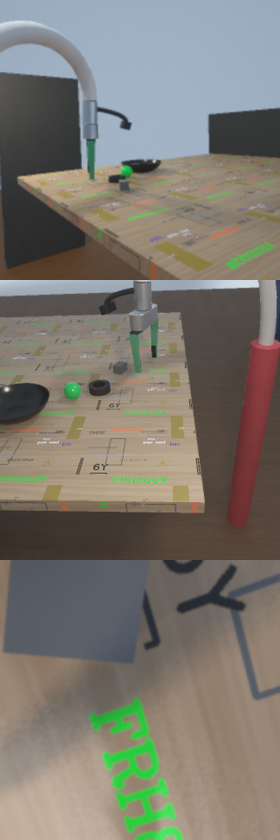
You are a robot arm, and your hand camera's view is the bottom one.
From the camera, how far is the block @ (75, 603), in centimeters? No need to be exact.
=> 14 cm
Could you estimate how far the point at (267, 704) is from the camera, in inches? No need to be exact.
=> 7 in
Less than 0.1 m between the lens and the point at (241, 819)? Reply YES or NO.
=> NO
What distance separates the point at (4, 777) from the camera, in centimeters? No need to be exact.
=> 18 cm
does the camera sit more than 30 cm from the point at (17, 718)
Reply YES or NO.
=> NO
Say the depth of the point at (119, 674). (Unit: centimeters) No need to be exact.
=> 18 cm
